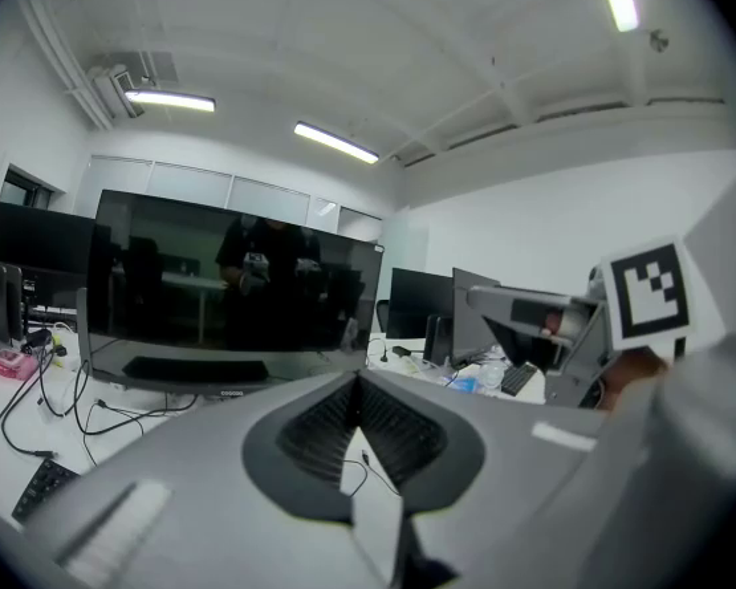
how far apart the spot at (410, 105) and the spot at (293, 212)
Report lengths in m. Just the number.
2.27
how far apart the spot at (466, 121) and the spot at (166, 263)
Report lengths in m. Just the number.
3.56
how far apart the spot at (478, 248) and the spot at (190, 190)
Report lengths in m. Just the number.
3.83
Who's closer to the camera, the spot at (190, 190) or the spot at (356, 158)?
spot at (190, 190)
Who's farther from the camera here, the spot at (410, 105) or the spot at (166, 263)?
spot at (410, 105)
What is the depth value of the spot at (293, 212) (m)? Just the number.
2.64
